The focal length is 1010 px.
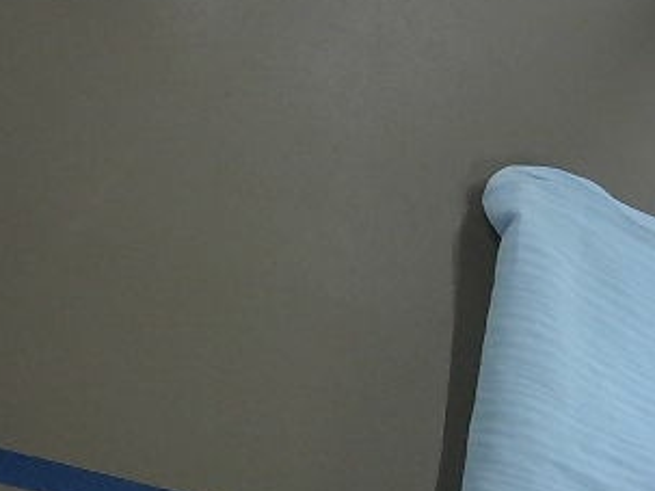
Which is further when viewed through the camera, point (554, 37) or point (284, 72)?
point (554, 37)

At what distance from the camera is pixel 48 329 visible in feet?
1.067

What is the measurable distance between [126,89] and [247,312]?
3.57 inches

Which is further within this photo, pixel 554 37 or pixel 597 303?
pixel 554 37

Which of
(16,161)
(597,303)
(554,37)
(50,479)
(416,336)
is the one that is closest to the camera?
(50,479)

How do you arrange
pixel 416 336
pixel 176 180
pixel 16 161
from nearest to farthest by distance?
1. pixel 16 161
2. pixel 176 180
3. pixel 416 336

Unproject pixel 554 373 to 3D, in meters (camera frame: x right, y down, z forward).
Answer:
(0.093, 0.052, 0.409)

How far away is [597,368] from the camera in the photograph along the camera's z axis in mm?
425

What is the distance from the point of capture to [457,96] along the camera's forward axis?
434 mm

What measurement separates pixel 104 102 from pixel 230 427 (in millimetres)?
121

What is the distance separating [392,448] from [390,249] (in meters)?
0.077

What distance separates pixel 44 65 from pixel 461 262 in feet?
0.588

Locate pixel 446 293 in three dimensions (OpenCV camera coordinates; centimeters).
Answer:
(4.8, 1.9, 40.4)

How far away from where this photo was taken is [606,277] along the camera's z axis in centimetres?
44.0

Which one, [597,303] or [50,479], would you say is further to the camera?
[597,303]

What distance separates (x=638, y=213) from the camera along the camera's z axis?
1.484 ft

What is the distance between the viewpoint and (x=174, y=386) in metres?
0.340

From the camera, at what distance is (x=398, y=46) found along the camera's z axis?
42.5cm

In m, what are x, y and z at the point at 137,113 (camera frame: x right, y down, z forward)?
(-0.068, -0.047, 0.360)

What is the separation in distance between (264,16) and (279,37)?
0.010 metres

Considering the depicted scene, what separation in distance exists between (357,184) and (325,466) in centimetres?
11.0

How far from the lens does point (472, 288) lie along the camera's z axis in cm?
41.1

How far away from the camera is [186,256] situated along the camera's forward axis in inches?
13.96
